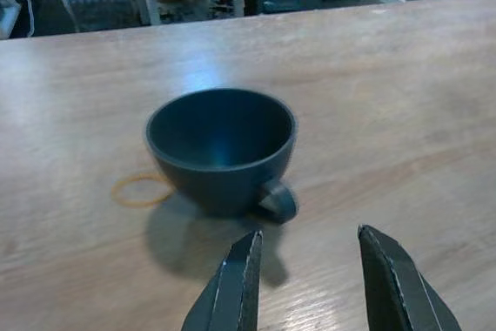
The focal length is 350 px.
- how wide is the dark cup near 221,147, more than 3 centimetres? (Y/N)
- Y.
